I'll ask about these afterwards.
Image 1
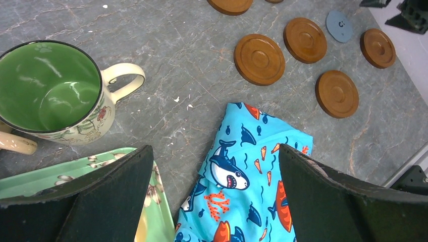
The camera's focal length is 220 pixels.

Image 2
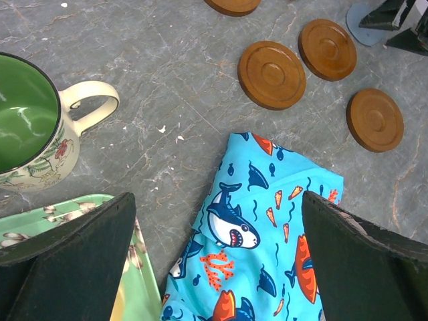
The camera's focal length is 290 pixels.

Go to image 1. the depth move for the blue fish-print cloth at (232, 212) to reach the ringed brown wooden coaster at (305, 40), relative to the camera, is farther
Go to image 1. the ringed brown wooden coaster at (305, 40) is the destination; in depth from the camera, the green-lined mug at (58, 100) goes farther
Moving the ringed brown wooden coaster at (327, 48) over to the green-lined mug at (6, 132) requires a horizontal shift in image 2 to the left.
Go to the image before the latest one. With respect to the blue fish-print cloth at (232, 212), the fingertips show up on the left side of the frame.
